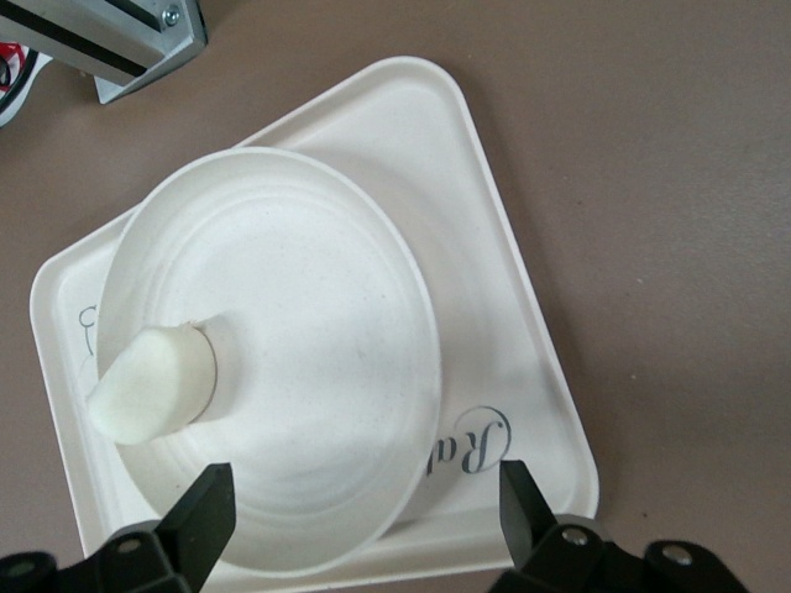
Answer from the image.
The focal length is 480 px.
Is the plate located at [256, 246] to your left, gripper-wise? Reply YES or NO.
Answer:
YES
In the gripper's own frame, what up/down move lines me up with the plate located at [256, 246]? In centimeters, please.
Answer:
up by 7.6 centimeters
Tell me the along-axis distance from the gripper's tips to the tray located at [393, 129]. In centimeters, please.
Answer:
6.9 centimeters
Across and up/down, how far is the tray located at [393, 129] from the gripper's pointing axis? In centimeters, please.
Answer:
right by 0.9 centimeters / up by 13.0 centimeters
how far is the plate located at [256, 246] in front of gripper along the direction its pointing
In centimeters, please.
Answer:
9.6 centimeters
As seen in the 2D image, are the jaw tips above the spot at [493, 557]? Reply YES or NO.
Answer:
YES
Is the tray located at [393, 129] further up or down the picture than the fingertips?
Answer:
up
